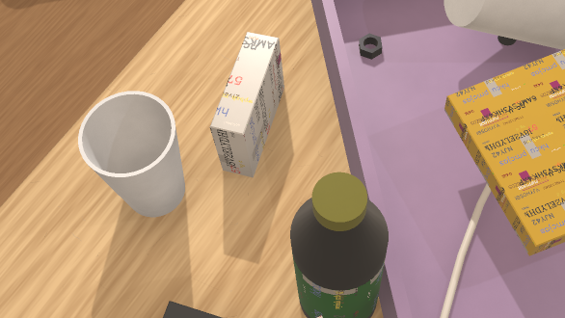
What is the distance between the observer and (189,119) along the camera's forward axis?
24.89 inches

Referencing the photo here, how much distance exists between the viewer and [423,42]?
650mm

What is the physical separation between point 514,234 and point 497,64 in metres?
0.160

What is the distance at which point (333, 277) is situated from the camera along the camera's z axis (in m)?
0.423

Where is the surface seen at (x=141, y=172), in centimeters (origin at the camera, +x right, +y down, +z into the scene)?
(-10.0, 1.0, 49.8)

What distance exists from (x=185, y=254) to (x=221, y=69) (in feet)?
0.597

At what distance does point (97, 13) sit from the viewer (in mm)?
1588

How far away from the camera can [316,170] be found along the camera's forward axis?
1.971 feet

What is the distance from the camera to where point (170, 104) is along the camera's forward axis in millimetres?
641

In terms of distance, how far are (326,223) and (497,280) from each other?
0.215 m

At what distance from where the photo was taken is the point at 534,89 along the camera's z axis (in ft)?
1.752

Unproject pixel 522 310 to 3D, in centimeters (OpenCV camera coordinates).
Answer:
(17.5, 11.1, 53.4)

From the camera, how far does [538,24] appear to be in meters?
0.571

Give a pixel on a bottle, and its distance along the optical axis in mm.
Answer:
(338, 252), 410 mm
